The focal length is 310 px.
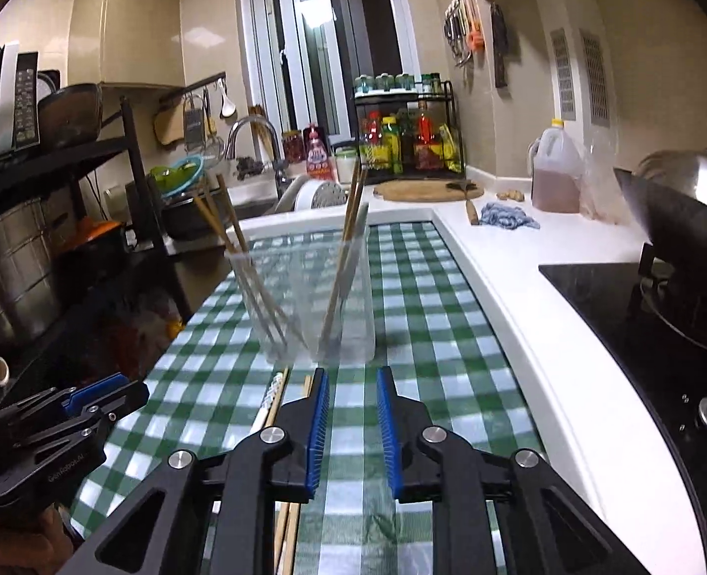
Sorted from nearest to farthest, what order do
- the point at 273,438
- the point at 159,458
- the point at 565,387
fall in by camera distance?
the point at 273,438 → the point at 565,387 → the point at 159,458

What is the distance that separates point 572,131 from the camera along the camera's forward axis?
0.605 metres

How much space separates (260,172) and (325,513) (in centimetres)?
120.1

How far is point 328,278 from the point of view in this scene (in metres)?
0.307

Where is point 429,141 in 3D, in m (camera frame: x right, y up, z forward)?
(0.284, 0.553, 1.031)

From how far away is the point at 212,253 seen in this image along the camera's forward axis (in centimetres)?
84.7

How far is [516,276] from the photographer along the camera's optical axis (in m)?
0.379

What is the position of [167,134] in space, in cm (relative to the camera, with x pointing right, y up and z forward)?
(-90.4, 76.1, 115.1)

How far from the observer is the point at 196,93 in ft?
3.555

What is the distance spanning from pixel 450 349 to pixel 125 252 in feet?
2.936

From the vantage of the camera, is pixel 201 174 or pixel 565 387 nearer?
pixel 565 387

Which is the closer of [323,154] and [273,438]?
[273,438]

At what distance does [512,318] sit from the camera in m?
0.298

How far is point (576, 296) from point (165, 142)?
5.401 feet

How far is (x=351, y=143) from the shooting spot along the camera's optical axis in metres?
1.244

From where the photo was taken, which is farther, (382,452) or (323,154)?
(323,154)

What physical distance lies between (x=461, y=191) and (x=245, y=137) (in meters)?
0.973

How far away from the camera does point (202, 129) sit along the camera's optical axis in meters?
1.167

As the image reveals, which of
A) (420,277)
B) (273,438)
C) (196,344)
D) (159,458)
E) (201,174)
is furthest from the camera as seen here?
(201,174)

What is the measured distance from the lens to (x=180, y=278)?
0.894 m

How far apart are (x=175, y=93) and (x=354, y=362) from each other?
5.036 feet

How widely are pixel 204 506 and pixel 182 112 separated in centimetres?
159.5

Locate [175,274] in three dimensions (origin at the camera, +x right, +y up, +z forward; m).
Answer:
(-0.581, 0.048, 0.878)
